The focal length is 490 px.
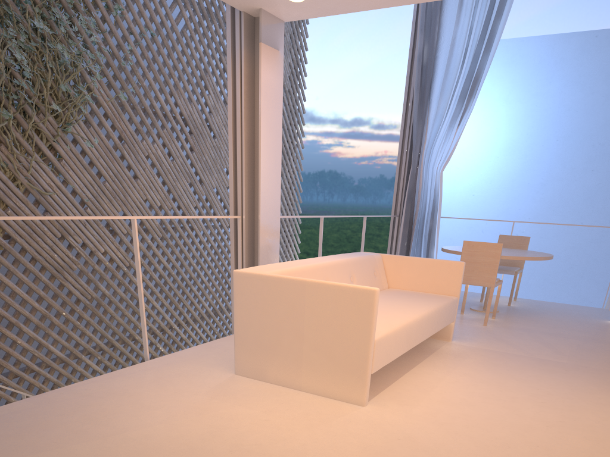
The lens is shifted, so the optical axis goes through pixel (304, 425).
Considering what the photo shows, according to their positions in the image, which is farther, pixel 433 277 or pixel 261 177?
pixel 433 277

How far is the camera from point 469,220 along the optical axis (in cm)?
895

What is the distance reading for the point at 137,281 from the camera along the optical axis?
1691mm

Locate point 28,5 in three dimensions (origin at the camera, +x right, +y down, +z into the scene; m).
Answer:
(-1.41, -2.14, 2.50)

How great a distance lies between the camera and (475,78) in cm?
301

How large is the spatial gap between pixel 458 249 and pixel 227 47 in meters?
1.57

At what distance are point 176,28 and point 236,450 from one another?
3.71 meters

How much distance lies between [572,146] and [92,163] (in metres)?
7.85

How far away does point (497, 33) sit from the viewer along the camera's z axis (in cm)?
292

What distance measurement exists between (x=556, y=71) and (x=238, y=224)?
8369 mm

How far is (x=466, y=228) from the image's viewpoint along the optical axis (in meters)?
9.02

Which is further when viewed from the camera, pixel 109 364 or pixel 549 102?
pixel 549 102

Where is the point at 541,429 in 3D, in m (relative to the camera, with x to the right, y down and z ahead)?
(0.67, 0.01, 1.39)

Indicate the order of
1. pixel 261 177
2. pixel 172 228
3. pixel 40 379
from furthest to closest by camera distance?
pixel 40 379
pixel 172 228
pixel 261 177

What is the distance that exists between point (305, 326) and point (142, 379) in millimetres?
568

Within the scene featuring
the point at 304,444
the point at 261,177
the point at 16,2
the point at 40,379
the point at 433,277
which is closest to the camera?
the point at 304,444

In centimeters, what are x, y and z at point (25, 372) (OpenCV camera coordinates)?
(-171, -33, 299)

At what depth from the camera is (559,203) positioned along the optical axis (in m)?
8.17

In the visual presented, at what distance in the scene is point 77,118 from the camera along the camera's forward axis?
2.89m

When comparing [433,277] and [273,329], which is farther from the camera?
[433,277]

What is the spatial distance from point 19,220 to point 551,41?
8.65 meters

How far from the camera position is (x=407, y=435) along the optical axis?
131 cm

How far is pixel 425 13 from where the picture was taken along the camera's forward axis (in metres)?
2.82
